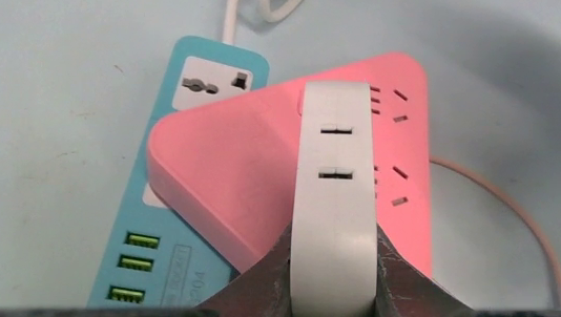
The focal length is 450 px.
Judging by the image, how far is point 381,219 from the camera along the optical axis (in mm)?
176

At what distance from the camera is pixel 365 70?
0.690ft

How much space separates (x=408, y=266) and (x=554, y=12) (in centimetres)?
24.7

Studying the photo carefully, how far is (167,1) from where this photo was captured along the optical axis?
345mm

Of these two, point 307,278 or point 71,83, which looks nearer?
point 307,278

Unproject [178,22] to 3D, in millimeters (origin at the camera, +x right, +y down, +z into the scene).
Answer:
(-70, -94, 330)

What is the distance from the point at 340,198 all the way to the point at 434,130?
16.6 centimetres

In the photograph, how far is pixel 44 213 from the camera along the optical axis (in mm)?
262

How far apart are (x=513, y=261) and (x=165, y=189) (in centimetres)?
15.3

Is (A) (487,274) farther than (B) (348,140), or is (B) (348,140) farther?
(A) (487,274)

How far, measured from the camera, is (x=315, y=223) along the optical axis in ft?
0.283

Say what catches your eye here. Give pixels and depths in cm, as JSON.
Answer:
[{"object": "white plug adapter", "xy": [335, 177], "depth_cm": 9.3}, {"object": "pink power strip", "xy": [221, 156], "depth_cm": 17.7}, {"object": "blue power strip", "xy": [167, 240], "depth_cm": 18.5}]

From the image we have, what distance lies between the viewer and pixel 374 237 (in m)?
0.084

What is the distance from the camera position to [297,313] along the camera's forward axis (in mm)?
75

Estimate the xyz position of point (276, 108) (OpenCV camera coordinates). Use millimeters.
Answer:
(-1, -21, 191)

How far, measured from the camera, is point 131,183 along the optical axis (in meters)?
0.196

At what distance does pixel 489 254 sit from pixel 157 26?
0.263 meters
